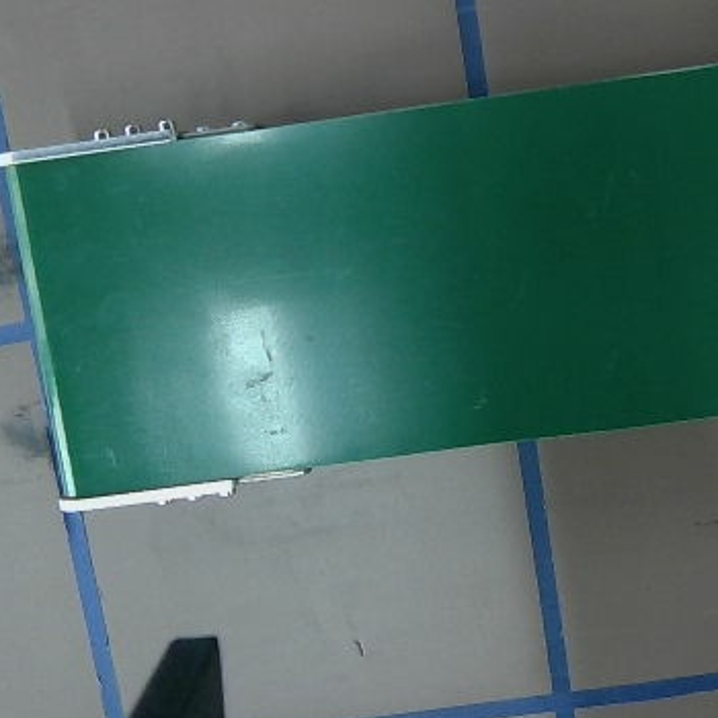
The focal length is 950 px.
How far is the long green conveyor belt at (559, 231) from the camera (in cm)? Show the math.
Physical size ≈ 14.6 cm
Edge pixels: (541, 93), (585, 429)
Size in pixels = sqrt((585 - 541)^2 + (429 - 93)^2) = 339 px
Depth = focal length * physical size / size in pixels = 950 * 14.6 / 339 = 40.9 cm
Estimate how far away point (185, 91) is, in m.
0.471
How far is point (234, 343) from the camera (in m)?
0.416
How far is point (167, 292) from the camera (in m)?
0.415
